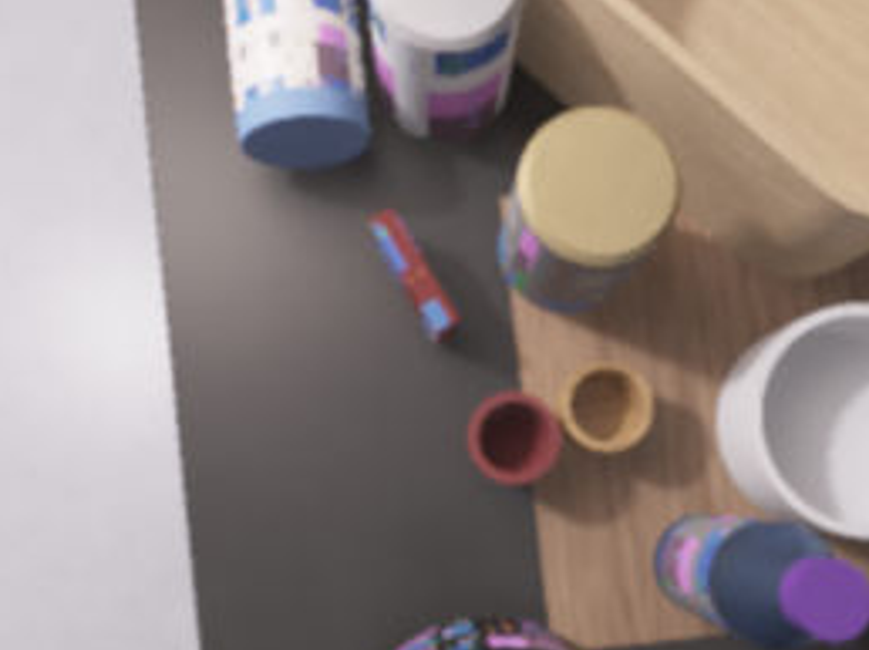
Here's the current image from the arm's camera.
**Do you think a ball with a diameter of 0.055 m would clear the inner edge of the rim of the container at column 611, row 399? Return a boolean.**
false

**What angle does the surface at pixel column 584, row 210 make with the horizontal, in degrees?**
0°

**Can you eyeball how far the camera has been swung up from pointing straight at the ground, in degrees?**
11°

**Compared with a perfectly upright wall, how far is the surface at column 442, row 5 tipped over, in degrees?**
90°

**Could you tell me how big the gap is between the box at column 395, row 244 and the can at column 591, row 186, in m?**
0.039 m

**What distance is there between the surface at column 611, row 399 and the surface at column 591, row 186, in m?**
0.139 m

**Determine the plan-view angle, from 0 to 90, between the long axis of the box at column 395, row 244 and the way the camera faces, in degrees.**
34°

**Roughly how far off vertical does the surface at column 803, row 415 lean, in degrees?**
90°

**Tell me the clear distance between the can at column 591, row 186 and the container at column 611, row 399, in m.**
0.033 m

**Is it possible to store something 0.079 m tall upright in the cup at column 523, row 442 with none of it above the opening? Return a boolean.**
false

